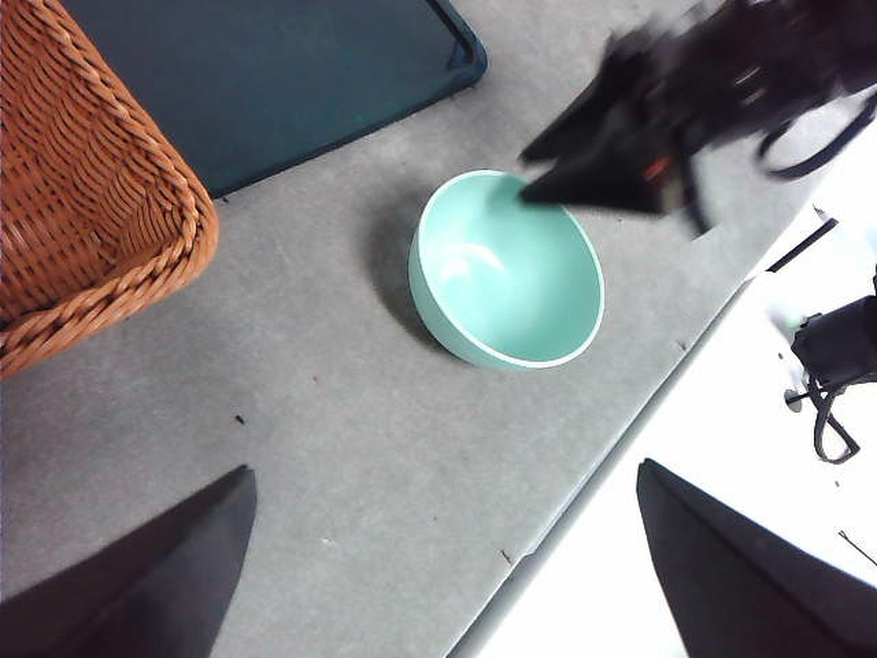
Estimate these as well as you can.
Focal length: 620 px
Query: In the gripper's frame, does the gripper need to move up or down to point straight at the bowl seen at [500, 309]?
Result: down
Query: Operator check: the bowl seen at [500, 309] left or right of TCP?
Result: right
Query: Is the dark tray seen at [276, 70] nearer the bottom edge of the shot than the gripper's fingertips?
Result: no
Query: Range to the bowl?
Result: 39.4 cm
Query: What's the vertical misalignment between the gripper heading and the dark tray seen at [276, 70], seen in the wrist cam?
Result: up: 8.6 cm
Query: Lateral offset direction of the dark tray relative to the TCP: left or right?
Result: left
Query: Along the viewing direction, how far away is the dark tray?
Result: 38.3 cm
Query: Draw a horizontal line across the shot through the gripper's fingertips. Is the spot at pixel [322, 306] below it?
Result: no
